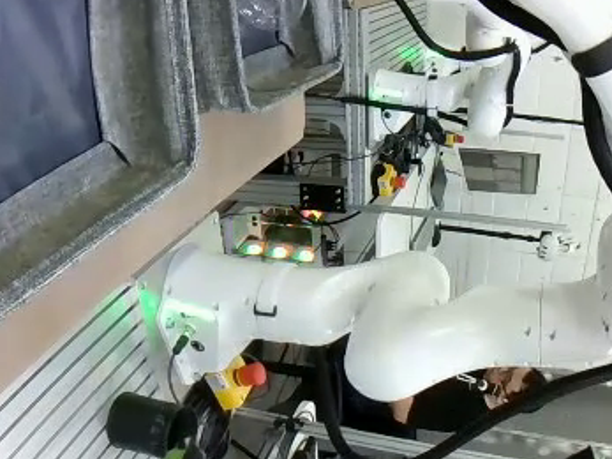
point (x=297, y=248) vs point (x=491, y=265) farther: Point (x=491, y=265)
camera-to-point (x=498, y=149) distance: 2.69 m
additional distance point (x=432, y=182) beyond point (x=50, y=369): 2.04 m
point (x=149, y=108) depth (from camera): 0.54 m
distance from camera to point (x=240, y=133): 0.79 m
